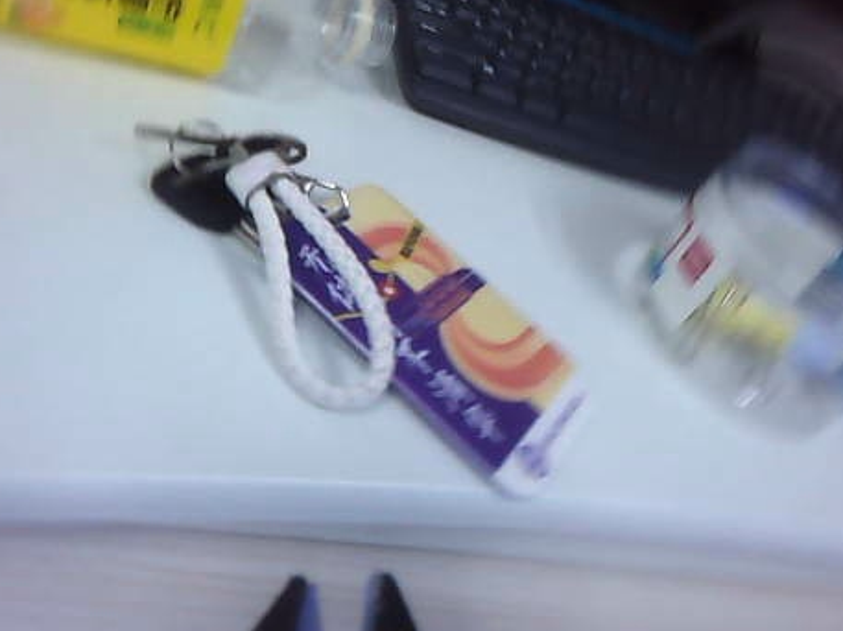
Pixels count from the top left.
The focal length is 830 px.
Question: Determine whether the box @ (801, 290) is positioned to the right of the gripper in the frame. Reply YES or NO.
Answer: YES

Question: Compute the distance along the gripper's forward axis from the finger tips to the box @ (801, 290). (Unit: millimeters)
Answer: 194 mm

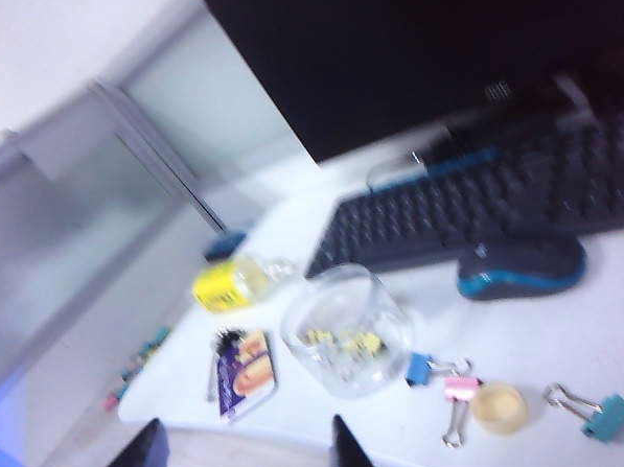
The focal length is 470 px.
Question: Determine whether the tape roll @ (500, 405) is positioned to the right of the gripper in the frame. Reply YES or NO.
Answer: YES

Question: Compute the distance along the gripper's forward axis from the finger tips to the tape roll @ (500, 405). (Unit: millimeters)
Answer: 150 mm

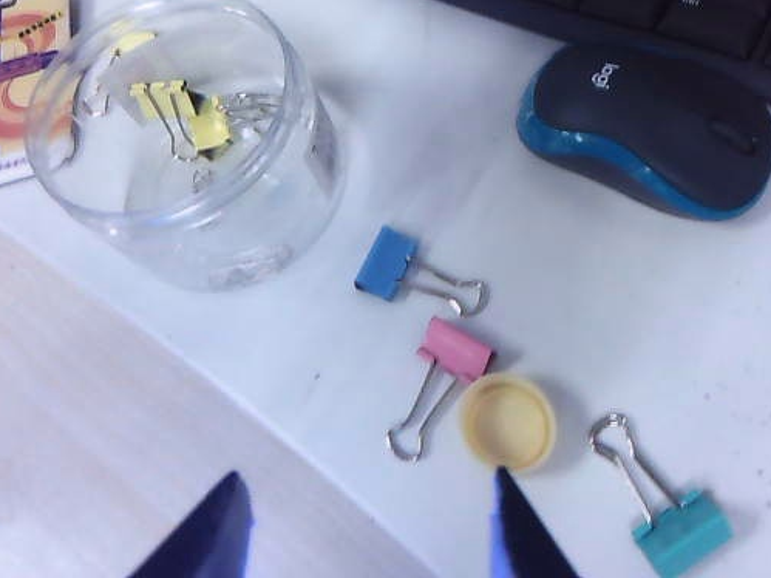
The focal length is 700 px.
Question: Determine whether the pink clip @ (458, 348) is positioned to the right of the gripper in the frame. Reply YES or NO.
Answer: YES

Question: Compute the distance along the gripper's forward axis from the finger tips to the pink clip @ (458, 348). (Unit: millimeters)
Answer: 125 mm

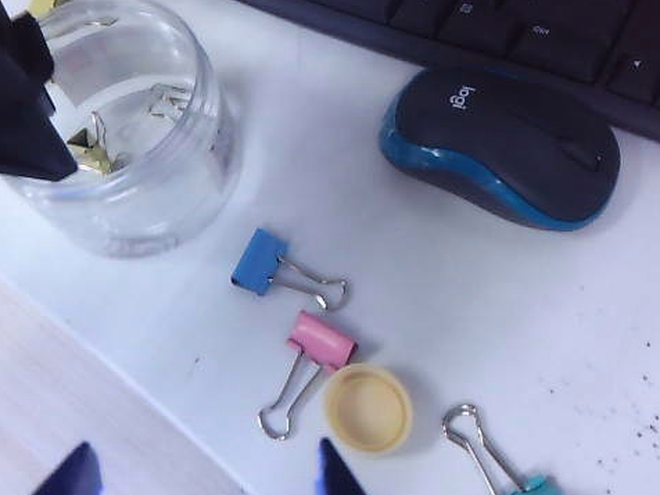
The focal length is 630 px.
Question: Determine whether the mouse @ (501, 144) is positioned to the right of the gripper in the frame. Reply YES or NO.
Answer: YES

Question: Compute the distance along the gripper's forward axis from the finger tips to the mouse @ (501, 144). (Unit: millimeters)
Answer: 164 mm

